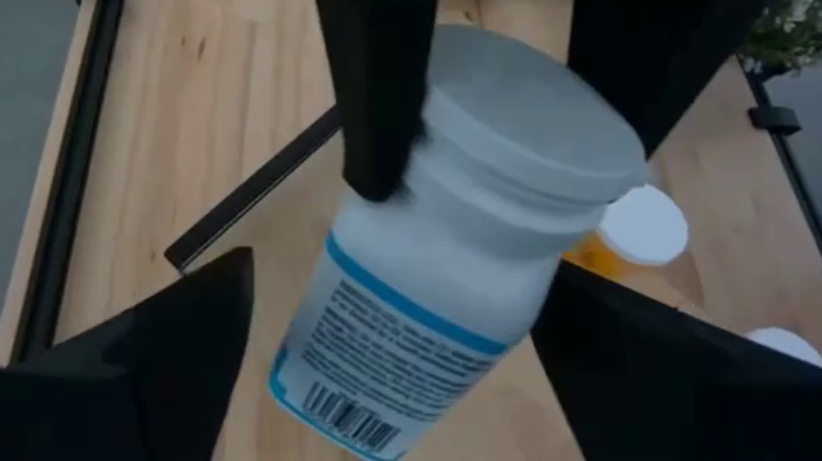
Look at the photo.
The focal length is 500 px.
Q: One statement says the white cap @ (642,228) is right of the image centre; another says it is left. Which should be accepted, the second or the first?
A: the first
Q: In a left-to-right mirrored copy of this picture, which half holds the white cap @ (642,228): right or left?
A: left
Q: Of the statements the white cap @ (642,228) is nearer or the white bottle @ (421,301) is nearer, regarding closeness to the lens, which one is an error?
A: the white cap is nearer
